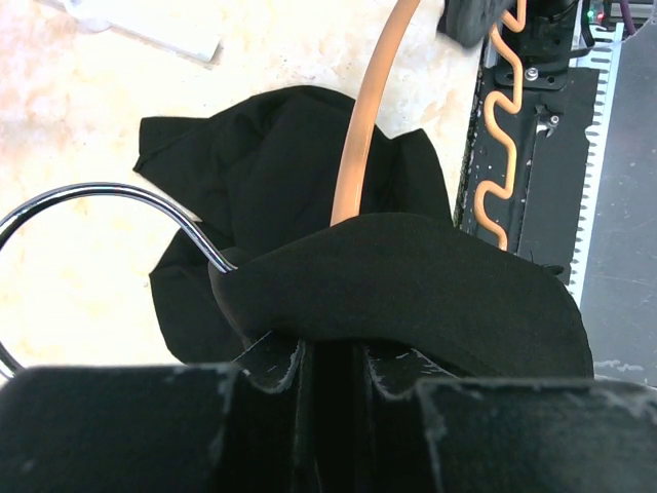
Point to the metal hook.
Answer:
(104, 189)

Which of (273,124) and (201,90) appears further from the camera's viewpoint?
(201,90)

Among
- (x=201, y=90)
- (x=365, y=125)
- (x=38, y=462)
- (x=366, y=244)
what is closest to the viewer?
(x=38, y=462)

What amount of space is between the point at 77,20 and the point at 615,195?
645 millimetres

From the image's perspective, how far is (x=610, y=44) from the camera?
0.406m

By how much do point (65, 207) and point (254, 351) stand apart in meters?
0.531

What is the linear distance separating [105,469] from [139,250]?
505 millimetres

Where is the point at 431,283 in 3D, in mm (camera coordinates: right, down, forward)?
(27, 10, 111)

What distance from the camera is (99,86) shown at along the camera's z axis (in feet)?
1.647

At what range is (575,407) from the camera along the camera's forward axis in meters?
0.032

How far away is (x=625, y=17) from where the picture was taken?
40.3 centimetres

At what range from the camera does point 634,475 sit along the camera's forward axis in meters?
0.029

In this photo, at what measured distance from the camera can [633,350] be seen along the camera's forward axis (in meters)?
0.391

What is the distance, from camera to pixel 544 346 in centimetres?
12.0

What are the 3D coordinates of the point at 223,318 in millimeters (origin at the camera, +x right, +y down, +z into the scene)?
(-118, 77, 429)

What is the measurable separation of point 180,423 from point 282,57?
496 mm

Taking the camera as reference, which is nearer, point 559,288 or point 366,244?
point 366,244

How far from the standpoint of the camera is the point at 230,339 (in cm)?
43.1
